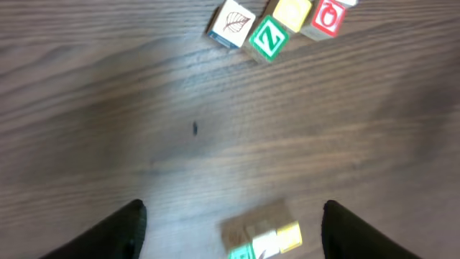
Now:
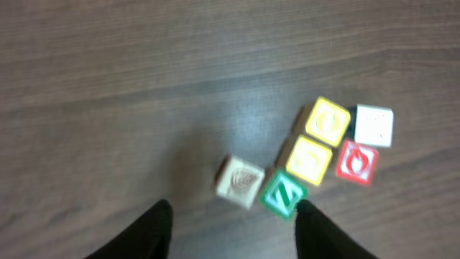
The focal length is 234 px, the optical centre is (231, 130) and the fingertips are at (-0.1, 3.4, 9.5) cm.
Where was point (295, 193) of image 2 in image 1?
[279, 38]
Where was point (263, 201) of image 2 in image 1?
[252, 42]
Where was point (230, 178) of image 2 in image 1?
[225, 17]
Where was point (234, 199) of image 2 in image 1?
[227, 37]
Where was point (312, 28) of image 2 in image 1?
out of view
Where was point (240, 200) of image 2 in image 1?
[233, 38]
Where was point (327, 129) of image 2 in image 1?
out of view
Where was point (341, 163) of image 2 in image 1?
[316, 15]
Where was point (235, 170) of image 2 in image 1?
[230, 10]
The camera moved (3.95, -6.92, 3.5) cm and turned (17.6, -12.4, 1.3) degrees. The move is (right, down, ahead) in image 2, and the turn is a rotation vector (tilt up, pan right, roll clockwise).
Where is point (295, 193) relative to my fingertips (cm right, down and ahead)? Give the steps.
Match in image 1: (279, 38)
Lens distortion: small
Without the rotation = (279, 38) rotated by (-17.6, 12.4, -1.3) degrees = (328, 109)
Parallax in y = 109 - 193 = -84 px
Pixels from centre = 109 - 130 = -21 px
Depth = (focal length · move down - pixels from centre · move ahead) / parallax = (234 · (-6.92) - (-21) · 3.5) / (-84) = (-1619.28 - (-73.5)) / (-84) = -1545.78 / (-84) = 18.4 cm
Right of the camera = (x - centre x) · depth / focal length = (295 - 231) · 18.4 / 234 = 5.0 cm
Down from the camera = (y - centre y) · depth / focal length = (193 - 130) · 18.4 / 234 = 5.0 cm
From the fingertips = (right, down, depth) - fingertips = (5.0, 5.0, 18.4) - (-0.1, 3.4, 9.5) = (5.1, 1.6, 8.9) cm
Between the fingers? no
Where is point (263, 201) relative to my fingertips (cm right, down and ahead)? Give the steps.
Match in image 1: (252, 42)
Lens distortion: small
Without the rotation = (252, 42) rotated by (-17.6, 12.4, -1.3) degrees = (301, 115)
Parallax in y = 115 - 201 = -86 px
Pixels from centre = 115 - 130 = -15 px
Depth = (focal length · move down - pixels from centre · move ahead) / parallax = (234 · (-6.92) - (-15) · 3.5) / (-86) = (-1619.28 - (-52.5)) / (-86) = -1566.78 / (-86) = 18.2 cm
Right of the camera = (x - centre x) · depth / focal length = (263 - 231) · 18.2 / 234 = 2.5 cm
Down from the camera = (y - centre y) · depth / focal length = (201 - 130) · 18.2 / 234 = 5.5 cm
From the fingertips = (right, down, depth) - fingertips = (2.5, 5.5, 18.2) - (-0.1, 3.4, 9.5) = (2.6, 2.1, 8.7) cm
Between the fingers? no
